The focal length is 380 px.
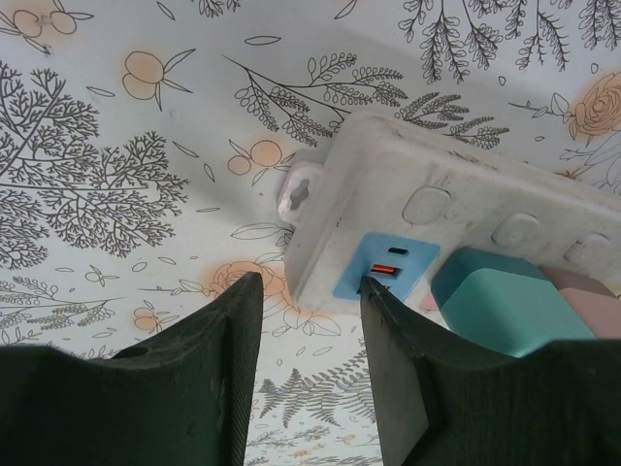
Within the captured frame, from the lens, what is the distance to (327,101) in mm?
133

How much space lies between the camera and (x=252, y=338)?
132 millimetres

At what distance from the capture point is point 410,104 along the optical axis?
140 millimetres

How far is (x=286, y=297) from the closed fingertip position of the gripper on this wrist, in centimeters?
4.7

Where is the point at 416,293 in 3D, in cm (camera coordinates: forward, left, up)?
(16.0, -4.6, -2.5)

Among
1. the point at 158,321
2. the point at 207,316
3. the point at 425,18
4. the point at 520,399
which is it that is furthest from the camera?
the point at 158,321

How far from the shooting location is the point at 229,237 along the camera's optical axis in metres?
0.16

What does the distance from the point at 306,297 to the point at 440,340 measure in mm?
77

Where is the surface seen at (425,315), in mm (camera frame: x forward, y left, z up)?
(172, -54, -37)

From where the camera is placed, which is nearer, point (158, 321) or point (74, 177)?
point (74, 177)

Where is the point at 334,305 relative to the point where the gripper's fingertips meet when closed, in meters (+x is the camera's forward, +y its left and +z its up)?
(0.009, -0.010, -0.011)

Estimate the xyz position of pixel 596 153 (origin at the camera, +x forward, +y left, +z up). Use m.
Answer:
(0.170, -0.131, 0.036)

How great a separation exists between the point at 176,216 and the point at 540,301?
5.46 inches

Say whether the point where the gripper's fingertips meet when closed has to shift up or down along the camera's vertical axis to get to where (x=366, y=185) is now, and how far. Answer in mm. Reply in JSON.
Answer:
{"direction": "up", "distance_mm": 34}

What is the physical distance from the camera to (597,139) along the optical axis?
16.5 cm

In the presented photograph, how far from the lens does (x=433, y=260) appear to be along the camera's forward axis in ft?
0.48

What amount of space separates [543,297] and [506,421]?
0.11m

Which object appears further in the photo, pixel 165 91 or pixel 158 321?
pixel 158 321

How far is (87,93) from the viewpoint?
11.8 centimetres

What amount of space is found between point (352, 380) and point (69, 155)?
0.690 ft

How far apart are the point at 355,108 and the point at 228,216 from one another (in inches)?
2.57

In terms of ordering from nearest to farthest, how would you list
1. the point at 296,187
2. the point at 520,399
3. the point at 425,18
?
the point at 520,399
the point at 425,18
the point at 296,187

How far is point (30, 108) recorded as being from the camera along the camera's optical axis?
0.12m

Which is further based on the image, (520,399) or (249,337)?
(249,337)

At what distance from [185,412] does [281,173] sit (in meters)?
0.10

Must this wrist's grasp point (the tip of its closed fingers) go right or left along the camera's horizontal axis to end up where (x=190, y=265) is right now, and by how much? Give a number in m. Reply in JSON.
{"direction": "left", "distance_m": 0.053}

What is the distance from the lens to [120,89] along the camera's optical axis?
119 mm
